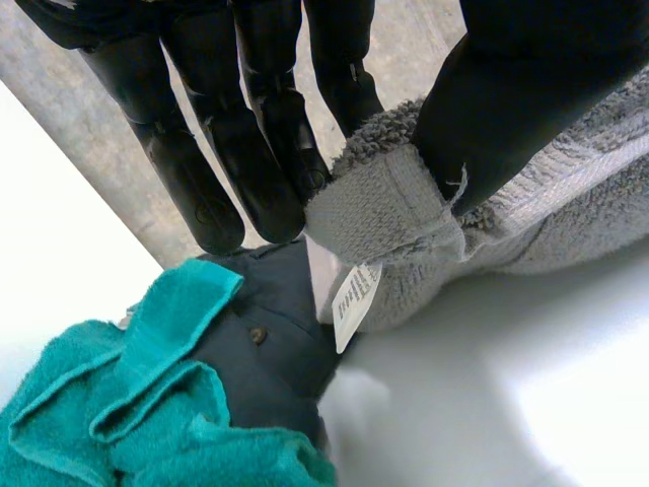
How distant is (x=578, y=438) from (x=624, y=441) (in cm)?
1.5

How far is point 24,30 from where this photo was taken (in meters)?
0.519

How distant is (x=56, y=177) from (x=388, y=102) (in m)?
0.502

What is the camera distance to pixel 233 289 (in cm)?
27.5

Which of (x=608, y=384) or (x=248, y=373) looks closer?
(x=608, y=384)

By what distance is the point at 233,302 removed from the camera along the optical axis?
0.960 ft

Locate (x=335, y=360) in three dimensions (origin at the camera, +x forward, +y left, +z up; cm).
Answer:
(27.3, -0.7, -7.8)

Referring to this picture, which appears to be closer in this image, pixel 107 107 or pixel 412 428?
pixel 412 428

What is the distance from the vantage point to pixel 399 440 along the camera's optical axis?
7.99 inches

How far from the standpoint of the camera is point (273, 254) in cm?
34.0

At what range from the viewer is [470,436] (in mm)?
185

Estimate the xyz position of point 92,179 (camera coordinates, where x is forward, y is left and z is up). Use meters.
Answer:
(0.596, 0.351, 0.102)

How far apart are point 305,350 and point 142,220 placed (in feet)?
1.541

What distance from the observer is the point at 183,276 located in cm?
30.1

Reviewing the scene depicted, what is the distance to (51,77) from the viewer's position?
0.542m

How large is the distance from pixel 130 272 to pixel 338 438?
49.4 centimetres

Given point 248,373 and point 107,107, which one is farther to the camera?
point 107,107

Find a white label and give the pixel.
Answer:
[355,300]
